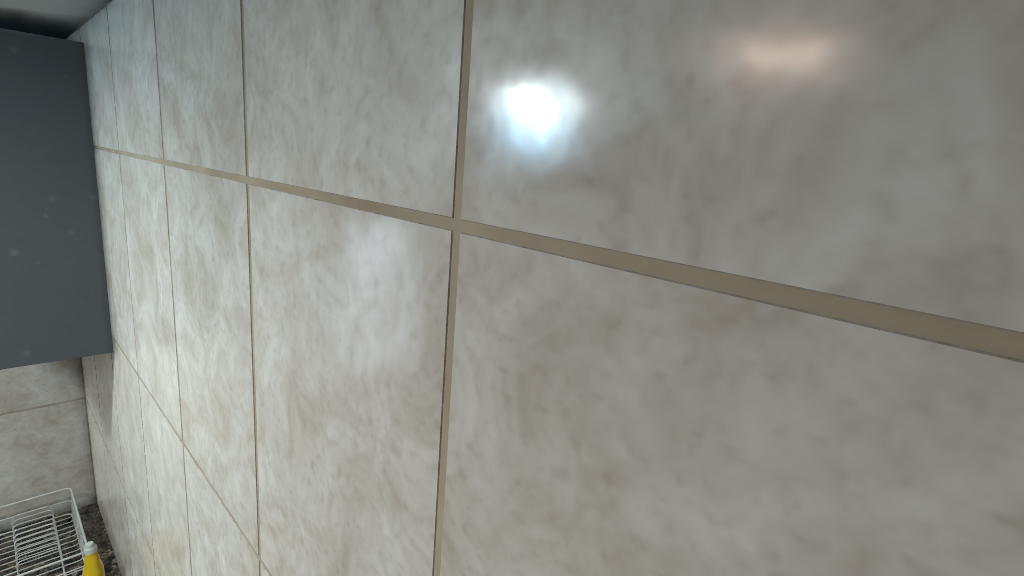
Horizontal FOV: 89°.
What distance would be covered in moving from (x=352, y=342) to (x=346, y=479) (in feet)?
0.415

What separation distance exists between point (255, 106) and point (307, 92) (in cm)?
11.5

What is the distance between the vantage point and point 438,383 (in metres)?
0.339

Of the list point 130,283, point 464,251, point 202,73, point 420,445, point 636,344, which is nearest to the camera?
point 636,344

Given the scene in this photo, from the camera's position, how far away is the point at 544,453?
0.278 m

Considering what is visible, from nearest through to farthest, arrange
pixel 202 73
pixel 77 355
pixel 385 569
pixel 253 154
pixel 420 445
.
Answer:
pixel 420 445 → pixel 385 569 → pixel 253 154 → pixel 202 73 → pixel 77 355

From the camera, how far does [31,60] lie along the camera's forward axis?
1098 mm

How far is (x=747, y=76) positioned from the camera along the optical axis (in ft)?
0.611

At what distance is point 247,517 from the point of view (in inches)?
26.15

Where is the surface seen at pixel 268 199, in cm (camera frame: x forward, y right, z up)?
(50.8, -23.6, 8.6)

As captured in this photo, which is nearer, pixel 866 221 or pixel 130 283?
pixel 866 221

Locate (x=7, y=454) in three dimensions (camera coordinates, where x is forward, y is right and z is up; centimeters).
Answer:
(180.5, -173.7, -57.3)

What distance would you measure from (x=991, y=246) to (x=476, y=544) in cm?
29.5

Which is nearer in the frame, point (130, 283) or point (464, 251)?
point (464, 251)

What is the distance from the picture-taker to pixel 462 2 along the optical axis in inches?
11.27

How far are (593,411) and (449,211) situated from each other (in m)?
0.144

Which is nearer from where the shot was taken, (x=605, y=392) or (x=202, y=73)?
(x=605, y=392)

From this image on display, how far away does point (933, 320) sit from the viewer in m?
0.157

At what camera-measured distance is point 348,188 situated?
39.6 centimetres

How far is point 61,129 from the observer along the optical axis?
1154 millimetres

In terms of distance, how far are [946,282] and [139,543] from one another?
1748mm

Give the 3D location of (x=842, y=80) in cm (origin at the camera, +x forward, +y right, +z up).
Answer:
(16.6, 10.5, 6.6)

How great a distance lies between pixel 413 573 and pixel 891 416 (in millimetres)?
339
